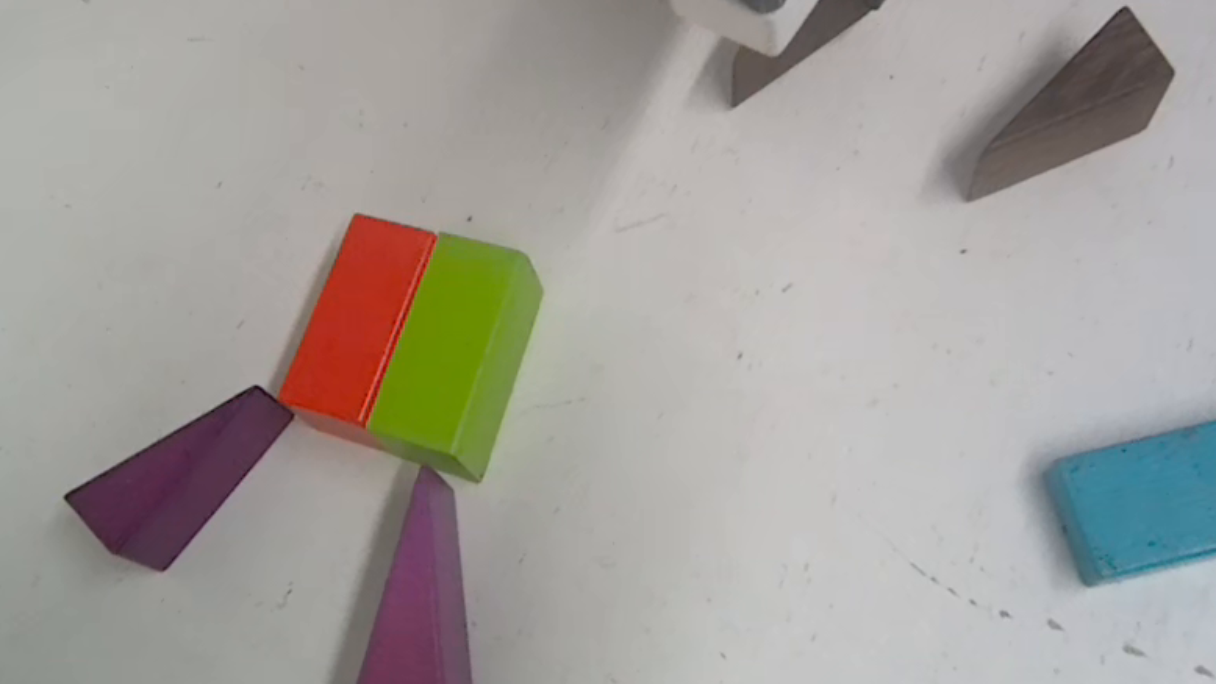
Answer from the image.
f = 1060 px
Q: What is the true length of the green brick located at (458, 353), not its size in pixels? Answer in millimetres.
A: 61 millimetres
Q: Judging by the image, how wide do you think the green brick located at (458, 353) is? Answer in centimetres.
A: 3.5 centimetres
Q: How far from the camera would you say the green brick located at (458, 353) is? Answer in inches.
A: 11.9 inches
